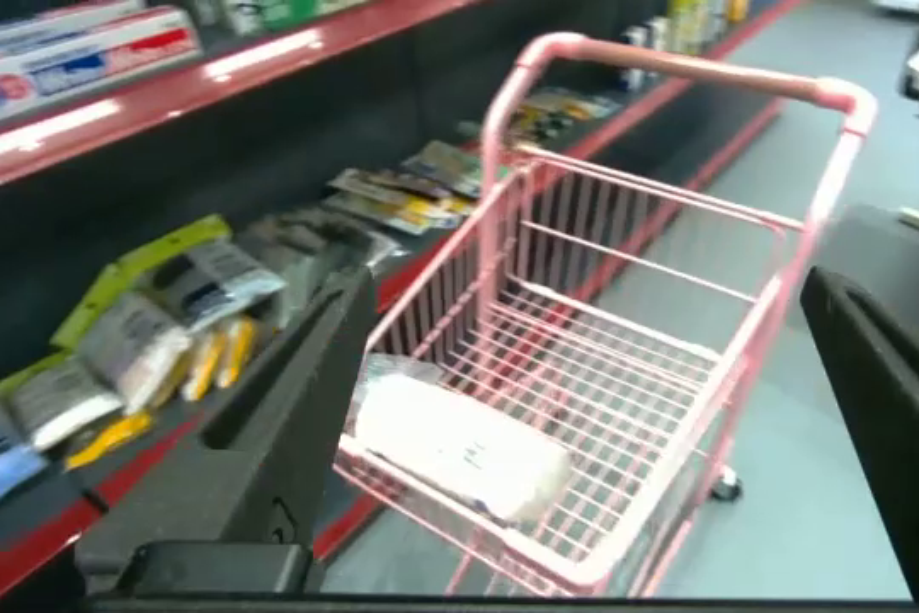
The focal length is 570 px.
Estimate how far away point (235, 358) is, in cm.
83.5
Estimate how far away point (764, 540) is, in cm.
120.4
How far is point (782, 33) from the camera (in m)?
2.934
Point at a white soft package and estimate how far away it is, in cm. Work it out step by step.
Location: (436, 433)
Endpoints: (364, 398), (557, 495)
Span in the image = sqrt((557 - 364)^2 + (495 - 398)^2) = 216 px
Actual span ≈ 18.7 cm
Distance = focal length * actual span / span in the image = 570 * 18.7 / 216 = 49.3 cm
